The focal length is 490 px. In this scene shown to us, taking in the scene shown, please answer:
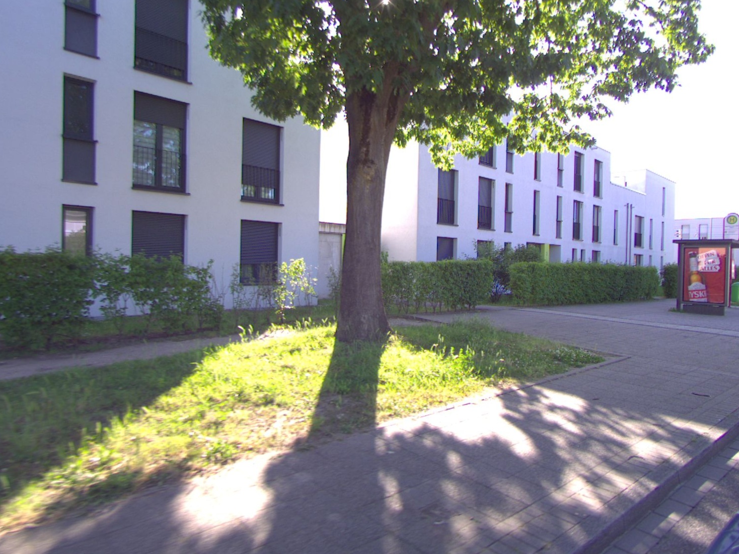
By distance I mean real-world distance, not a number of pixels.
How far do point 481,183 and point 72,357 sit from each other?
64.5ft

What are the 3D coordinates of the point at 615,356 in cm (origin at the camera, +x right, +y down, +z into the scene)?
(377, 116, 767)

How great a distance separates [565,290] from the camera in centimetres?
1734

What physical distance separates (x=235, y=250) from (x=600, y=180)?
27.3m

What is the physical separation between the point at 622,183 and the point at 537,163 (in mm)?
11747

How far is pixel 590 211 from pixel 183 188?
26185mm

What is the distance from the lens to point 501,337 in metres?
8.41

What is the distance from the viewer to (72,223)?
1123 centimetres

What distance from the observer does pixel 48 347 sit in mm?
7010

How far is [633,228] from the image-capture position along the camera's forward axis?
120 ft

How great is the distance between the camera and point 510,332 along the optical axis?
9.02 meters

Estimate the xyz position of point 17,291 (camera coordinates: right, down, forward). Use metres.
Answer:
(-4.76, 0.18, 6.55)

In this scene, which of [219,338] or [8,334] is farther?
[219,338]

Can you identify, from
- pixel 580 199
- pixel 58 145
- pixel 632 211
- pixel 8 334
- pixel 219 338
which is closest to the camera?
pixel 8 334

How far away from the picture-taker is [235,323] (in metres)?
9.20

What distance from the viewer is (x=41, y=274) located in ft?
22.7

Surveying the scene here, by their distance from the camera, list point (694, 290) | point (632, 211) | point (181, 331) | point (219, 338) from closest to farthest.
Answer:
point (219, 338)
point (181, 331)
point (694, 290)
point (632, 211)

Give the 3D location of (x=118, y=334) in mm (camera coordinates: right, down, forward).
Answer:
(-4093, 900, 7962)

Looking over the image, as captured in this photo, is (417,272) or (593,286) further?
(593,286)

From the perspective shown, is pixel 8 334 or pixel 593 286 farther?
pixel 593 286

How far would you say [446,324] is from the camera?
29.5ft

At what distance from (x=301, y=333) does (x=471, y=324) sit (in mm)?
3326

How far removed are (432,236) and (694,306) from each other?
9.20 metres
